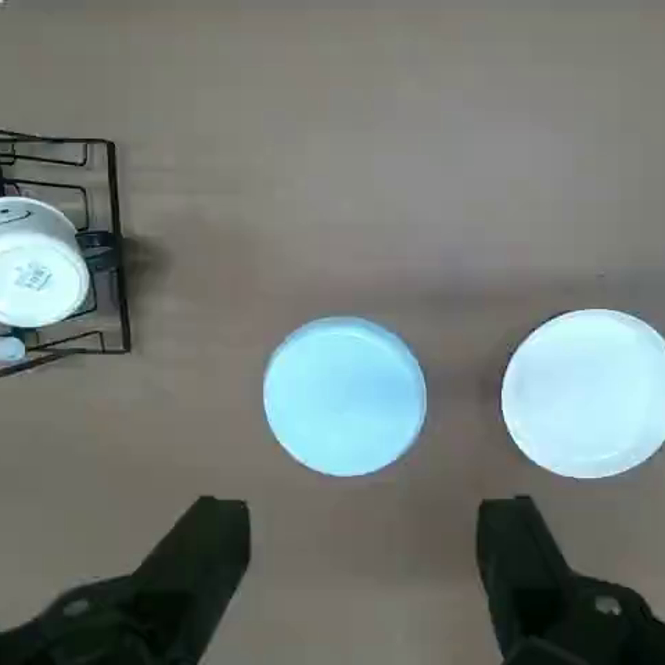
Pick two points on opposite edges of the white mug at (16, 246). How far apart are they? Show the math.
Real span ≈ 12.2 cm
Edges: (2, 197), (39, 327)
Apparent span = √((39 − 2)² + (327 − 197)²) = 135 px
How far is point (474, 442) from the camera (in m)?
0.596
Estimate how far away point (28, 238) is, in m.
0.427
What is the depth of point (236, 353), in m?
0.594
